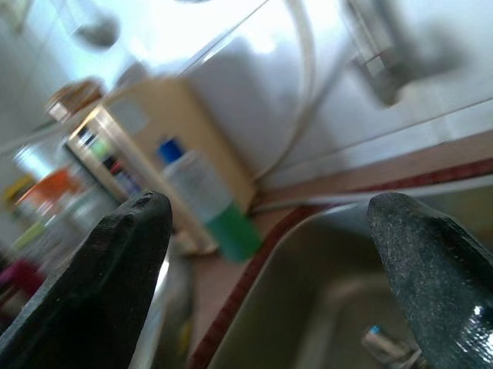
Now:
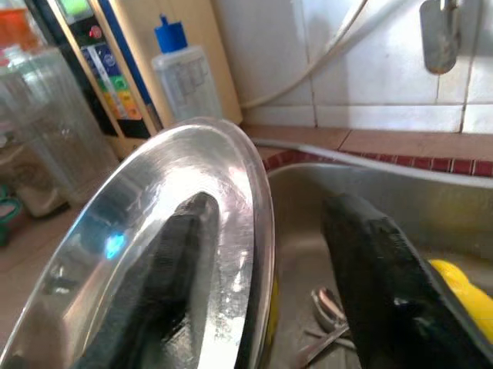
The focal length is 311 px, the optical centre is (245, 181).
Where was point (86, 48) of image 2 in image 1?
[117, 175]
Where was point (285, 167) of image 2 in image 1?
[300, 223]
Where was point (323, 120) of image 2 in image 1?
[324, 168]
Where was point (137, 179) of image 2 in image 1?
hidden
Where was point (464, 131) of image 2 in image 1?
[449, 139]
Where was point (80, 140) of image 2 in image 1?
hidden
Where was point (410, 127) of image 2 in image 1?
[400, 151]
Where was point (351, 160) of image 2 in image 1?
[354, 198]
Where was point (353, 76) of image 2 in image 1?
[332, 126]
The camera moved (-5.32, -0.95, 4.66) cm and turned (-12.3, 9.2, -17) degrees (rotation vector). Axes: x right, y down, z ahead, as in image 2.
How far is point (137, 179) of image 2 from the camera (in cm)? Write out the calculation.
In image 1: hidden, so can't triangulate
Depth ~ 19.7 cm
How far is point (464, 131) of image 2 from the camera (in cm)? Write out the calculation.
In image 1: (449, 139)
Lens distortion: small
Corrected for the turn = (449, 139) rotated by (12.3, -9.2, 17) degrees = (402, 128)
Disparity in x = 402 - 464 = -62 px
Pixels from centre = 402 - 245 = 157 px
Depth = (focal length * move right - pixels from centre * move ahead) / disparity = (311 * (-5.32) - 157 * 4.66) / (-62) = (-1654.52 - 731.62) / (-62) = -2386.14 / (-62) = 38.5 cm
